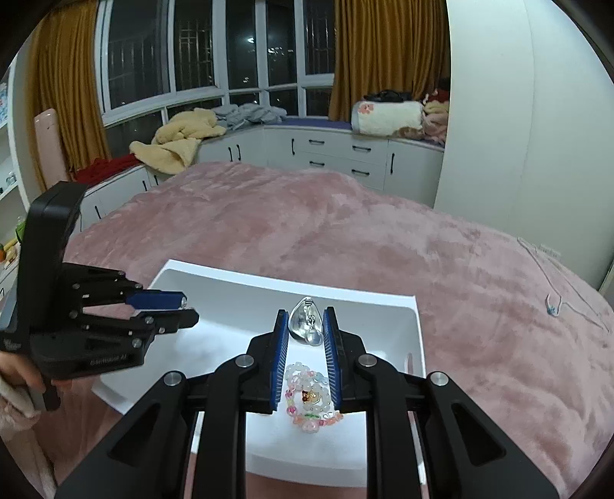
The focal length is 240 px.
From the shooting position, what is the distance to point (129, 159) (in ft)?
3.41

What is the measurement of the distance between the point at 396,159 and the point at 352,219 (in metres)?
1.03

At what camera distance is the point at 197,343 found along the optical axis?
0.916 ft

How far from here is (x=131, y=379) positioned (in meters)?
0.18

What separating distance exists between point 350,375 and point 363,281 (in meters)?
0.29

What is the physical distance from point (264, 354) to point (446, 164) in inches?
43.06

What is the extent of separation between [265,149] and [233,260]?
177.4cm

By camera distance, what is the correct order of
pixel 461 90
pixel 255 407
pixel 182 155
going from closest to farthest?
pixel 255 407, pixel 461 90, pixel 182 155

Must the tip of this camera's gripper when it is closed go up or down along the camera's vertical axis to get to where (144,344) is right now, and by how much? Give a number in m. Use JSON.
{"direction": "down", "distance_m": 0.023}

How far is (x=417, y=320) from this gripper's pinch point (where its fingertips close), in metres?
0.14

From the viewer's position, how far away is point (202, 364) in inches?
10.14

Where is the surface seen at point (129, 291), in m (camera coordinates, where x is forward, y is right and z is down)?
(0.163, -0.157, 0.032)

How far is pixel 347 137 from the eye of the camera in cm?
140.6

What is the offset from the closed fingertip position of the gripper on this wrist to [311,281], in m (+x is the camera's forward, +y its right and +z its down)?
(0.227, 0.006, 0.004)

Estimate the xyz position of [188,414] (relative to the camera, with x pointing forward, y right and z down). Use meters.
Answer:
(0.061, -0.042, 0.056)

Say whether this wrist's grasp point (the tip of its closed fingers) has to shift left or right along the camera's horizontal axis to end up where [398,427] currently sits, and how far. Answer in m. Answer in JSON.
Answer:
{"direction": "right", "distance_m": 0.024}

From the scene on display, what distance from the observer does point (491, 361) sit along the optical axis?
9.14 inches

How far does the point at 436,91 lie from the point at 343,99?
869mm

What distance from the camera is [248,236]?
15.95 inches

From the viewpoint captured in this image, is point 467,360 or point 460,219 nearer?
point 467,360

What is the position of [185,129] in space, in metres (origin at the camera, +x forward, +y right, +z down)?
(1.256, -0.803, -0.832)

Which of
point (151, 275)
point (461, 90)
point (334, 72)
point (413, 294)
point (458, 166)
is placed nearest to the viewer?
point (413, 294)

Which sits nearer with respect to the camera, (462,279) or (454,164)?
(462,279)

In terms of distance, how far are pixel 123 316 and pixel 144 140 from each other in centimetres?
195.5

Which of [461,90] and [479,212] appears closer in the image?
[461,90]

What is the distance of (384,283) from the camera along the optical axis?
0.36 metres

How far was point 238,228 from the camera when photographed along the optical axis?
413 millimetres
